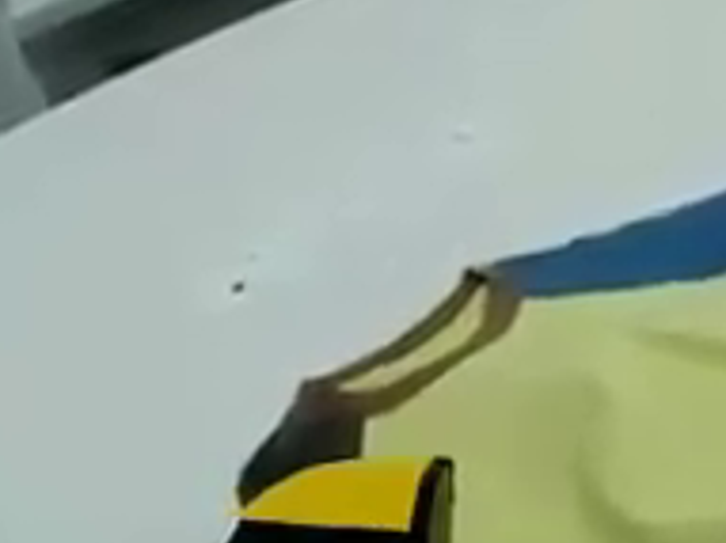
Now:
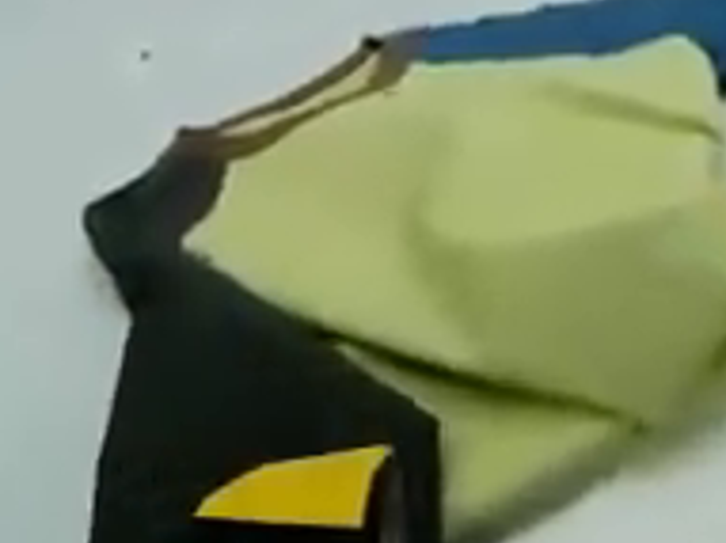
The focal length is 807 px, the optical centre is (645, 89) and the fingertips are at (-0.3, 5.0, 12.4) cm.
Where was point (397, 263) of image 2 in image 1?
[578, 533]
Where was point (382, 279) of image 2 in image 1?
out of view
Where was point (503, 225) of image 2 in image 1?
[678, 494]
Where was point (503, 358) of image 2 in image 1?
out of view
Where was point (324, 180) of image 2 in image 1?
[482, 447]
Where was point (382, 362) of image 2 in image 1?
out of view
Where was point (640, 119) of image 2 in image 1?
out of view
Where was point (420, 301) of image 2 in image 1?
out of view
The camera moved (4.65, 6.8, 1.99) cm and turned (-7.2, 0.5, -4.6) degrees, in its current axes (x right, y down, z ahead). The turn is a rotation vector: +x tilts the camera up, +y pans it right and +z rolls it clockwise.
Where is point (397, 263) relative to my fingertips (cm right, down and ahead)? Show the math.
Match in image 1: (578, 533)
Lens distortion: large, but it mostly cancels out here
Corrected for the turn = (578, 533) rotated by (7.2, -0.5, 4.6) degrees = (545, 403)
Parallax in x = 545 - 397 = 148 px
Pixels from centre = 545 - 645 = -100 px
Depth = (focal length * move right - pixels from centre * move ahead) / parallax = (807 * 4.65 - (-100) * 1.99) / 148 = (3752.55 - (-199)) / 148 = 3951.55 / 148 = 26.7 cm
Right of the camera ~ -8.6 cm
Down from the camera ~ 6.1 cm
Offset = (right, down, depth) - fingertips = (-8.6, 6.1, 26.7) - (-0.3, 5.0, 12.4) = (-8.3, 1.1, 14.3) cm
Between the fingers? no
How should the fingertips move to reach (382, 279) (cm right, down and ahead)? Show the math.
Match in image 1: out of view, so can't triangulate
Estimated depth ~ 26.5 cm
Right of the camera ~ -9.2 cm
Down from the camera ~ 6.6 cm
Offset = (right, down, depth) - fingertips = (-9.2, 6.6, 26.5) - (-0.3, 5.0, 12.4) = (-8.9, 1.6, 14.1) cm
Between the fingers? no
